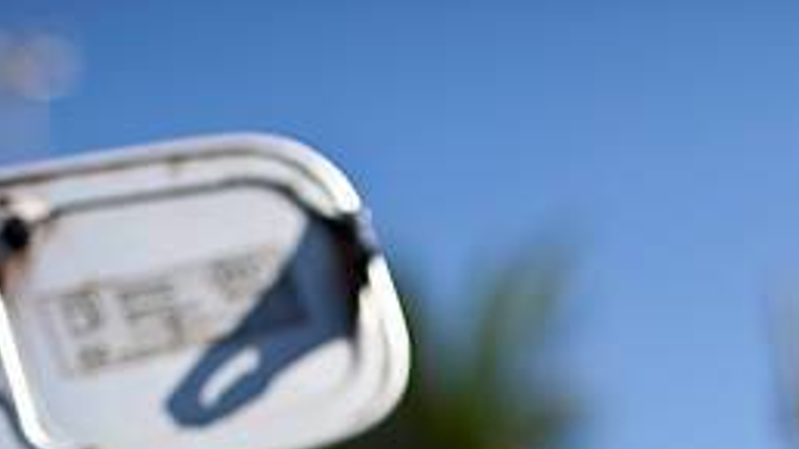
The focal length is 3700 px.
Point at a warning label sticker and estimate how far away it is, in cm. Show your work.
Pixel: (171, 311)
Edges: (51, 332), (295, 286)
Size in the image = √((295 − 51)² + (332 − 286)²) = 248 px
Actual size ≈ 6.6 cm
Depth = focal length × actual size / size in the image = 3700 × 6.6 / 248 = 98.5 cm
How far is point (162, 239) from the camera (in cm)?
98.7
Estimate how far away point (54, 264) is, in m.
0.991
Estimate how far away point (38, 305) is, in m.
0.988
